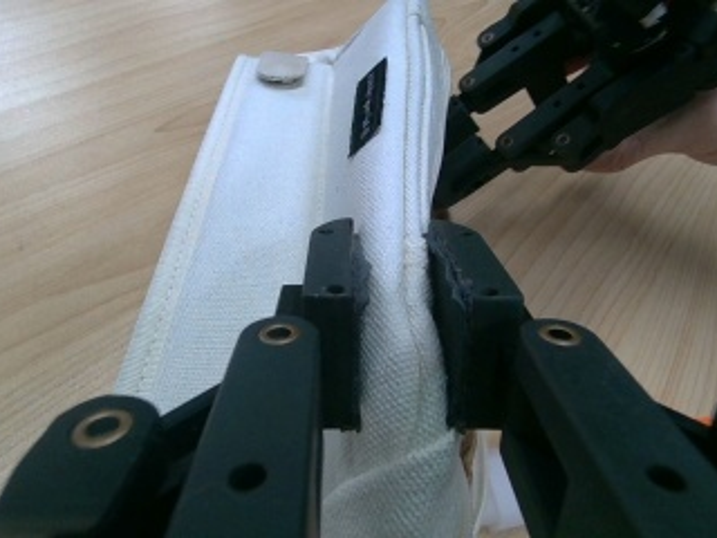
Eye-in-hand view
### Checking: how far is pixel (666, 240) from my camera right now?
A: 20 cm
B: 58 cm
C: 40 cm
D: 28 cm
D

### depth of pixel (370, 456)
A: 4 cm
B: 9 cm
B

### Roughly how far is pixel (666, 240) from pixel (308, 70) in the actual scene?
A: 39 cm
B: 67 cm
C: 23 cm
C

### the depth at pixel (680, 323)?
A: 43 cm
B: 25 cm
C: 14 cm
B

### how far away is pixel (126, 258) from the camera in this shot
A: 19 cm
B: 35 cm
A

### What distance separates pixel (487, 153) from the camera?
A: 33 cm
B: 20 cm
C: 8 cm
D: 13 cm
B

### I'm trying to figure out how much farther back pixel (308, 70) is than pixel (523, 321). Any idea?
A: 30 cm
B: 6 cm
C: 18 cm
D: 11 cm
C

